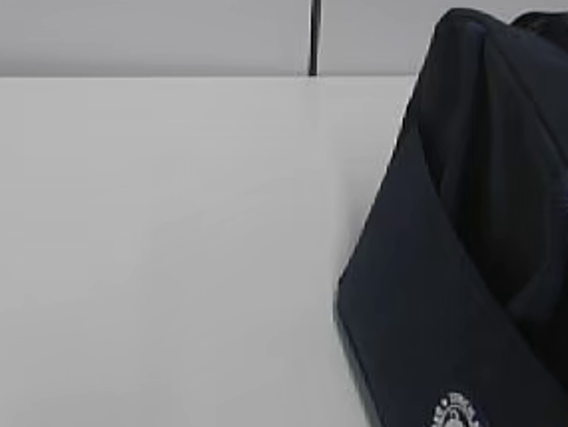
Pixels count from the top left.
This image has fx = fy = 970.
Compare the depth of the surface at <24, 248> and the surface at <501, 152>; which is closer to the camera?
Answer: surface at <501, 152>
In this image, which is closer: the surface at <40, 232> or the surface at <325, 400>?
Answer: surface at <325, 400>
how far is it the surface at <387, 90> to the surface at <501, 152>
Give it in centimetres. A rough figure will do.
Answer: 28
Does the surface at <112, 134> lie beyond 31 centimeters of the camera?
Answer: yep
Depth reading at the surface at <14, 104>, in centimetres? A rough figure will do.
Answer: 61
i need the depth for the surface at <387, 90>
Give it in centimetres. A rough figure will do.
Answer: 64
